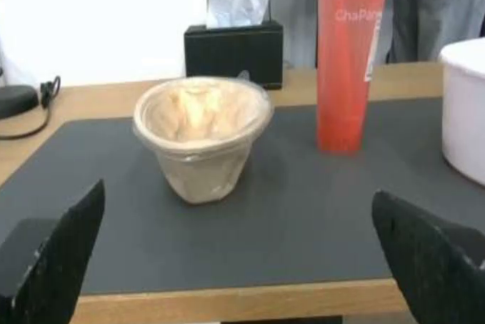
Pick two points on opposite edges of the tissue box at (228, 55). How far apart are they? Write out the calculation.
Actual span ≈ 19.1 cm
Edge pixels: (185, 55), (282, 55)
Span in the image = 282 − 185 = 97 px
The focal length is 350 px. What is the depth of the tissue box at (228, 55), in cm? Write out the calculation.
Depth = focal length × actual span / span in the image = 350 × 19.1 / 97 = 68.9 cm
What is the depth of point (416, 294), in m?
0.103
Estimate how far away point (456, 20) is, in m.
1.095
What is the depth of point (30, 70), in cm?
85.5
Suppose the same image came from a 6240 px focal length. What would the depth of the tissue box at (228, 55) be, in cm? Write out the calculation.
Depth = focal length × actual span / span in the image = 6240 × 19.1 / 97 = 1228.7 cm
